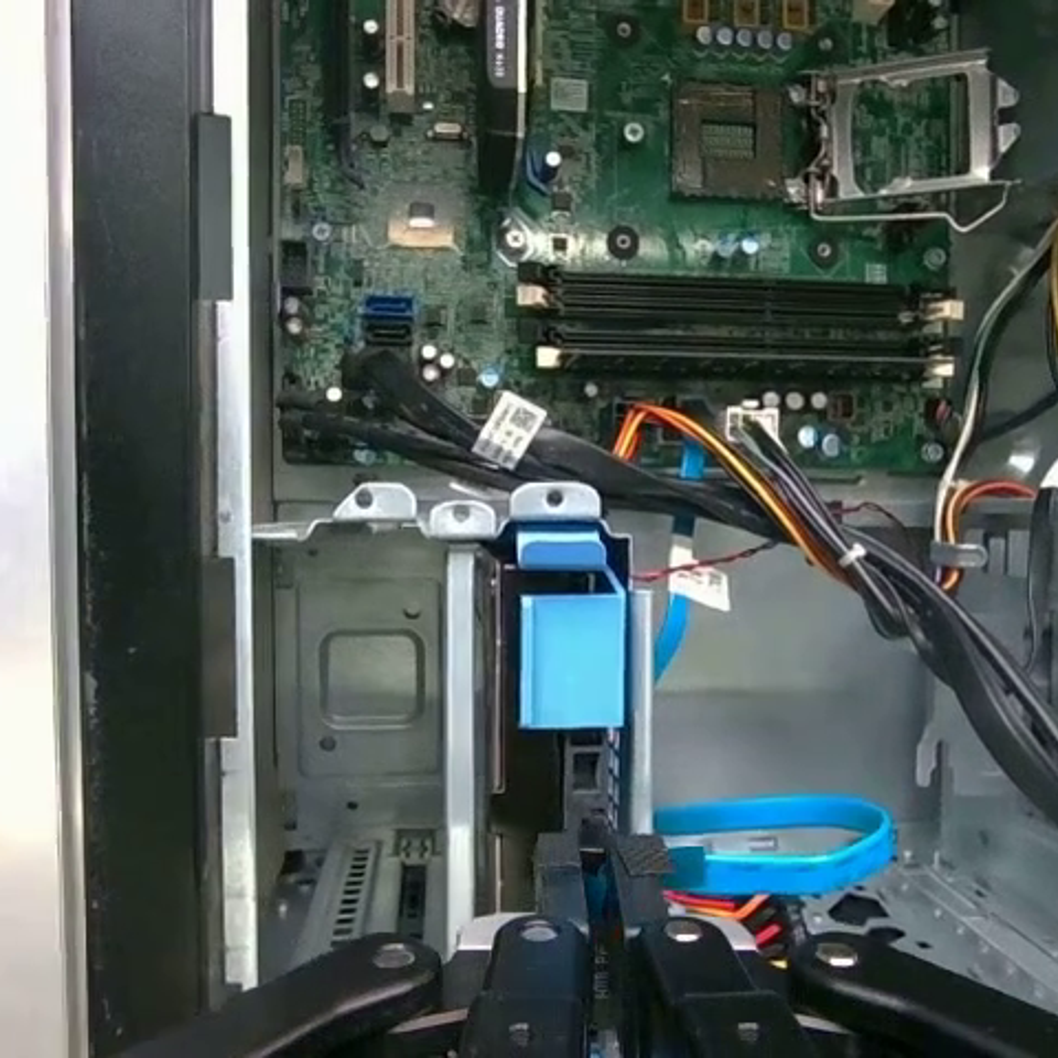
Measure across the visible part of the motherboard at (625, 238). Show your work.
True span ≈ 24.1 cm
Edges: (281, 238), (948, 238)
Span in pixels = 948 − 281 = 667 px
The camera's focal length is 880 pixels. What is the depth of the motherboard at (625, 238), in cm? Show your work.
Distance = focal length × true span ÷ span in pixels = 880 × 24.1 ÷ 667 = 31.8 cm
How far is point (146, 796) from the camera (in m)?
0.147
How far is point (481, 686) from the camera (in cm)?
17.4
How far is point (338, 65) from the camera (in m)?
0.294
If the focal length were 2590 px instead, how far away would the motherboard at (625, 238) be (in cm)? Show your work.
Distance = focal length × true span ÷ span in pixels = 2590 × 24.1 ÷ 667 = 93.6 cm
